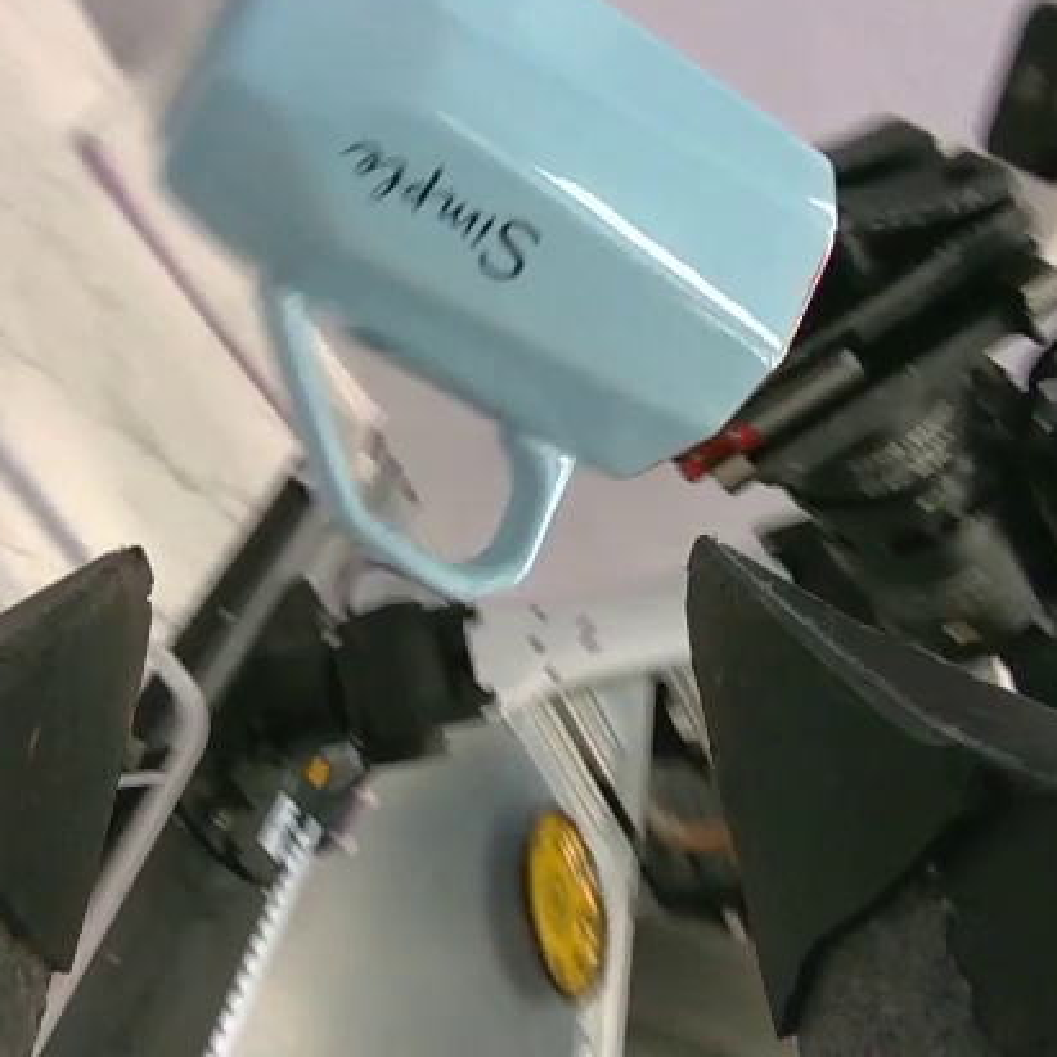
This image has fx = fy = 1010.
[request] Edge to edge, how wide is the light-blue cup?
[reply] 10.8 cm
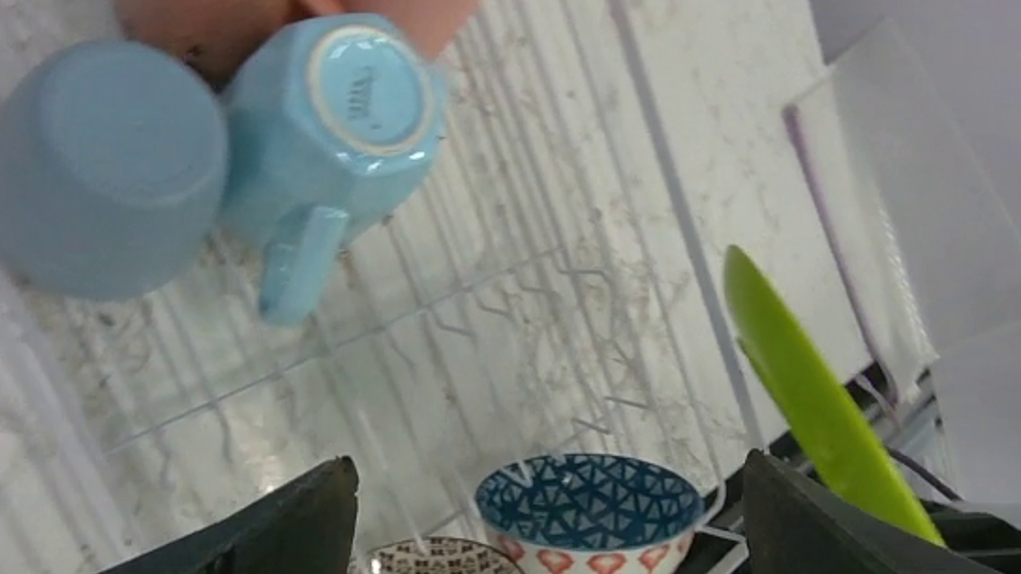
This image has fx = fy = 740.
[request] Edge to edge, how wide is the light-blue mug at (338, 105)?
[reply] 6.9 cm
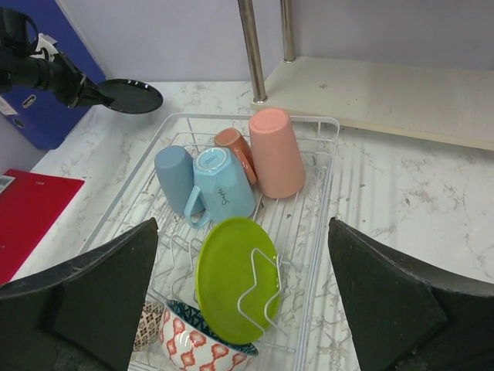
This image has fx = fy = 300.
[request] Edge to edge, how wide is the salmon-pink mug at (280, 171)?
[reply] 7.0 cm
